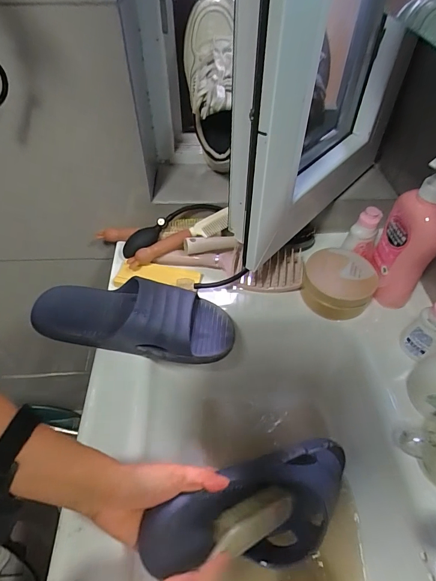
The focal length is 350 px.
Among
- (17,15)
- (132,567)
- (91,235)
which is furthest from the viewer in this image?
(91,235)

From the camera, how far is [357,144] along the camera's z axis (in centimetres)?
56.0

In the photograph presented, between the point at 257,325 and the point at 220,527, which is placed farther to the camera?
the point at 257,325

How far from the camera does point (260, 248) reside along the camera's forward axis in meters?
0.467

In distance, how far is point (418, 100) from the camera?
0.565 metres

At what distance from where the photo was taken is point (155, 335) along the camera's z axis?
0.449 meters

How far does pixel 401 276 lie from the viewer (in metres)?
0.497

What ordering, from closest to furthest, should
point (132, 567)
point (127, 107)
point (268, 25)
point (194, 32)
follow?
point (268, 25)
point (132, 567)
point (127, 107)
point (194, 32)

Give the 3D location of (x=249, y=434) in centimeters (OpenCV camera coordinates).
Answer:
(5.0, 22.8, 55.5)

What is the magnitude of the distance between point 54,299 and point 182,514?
329mm

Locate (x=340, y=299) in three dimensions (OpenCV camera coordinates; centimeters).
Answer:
(17.6, 1.2, 50.2)

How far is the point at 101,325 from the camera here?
0.489 meters

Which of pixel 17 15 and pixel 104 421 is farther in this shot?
pixel 104 421

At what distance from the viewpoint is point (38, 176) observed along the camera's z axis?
56.9cm

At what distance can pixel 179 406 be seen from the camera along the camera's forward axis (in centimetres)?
55.3

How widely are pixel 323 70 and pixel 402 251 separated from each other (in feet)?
0.981

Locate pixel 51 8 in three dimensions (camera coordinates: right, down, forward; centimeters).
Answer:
(-18.1, -30.6, 38.0)

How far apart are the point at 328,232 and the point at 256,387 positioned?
1.038ft

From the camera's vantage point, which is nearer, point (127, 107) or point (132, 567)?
point (132, 567)

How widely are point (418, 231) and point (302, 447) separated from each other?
1.020 feet

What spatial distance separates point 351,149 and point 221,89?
223 millimetres

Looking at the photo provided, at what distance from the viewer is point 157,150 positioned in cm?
65.4

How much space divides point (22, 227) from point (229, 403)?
489mm
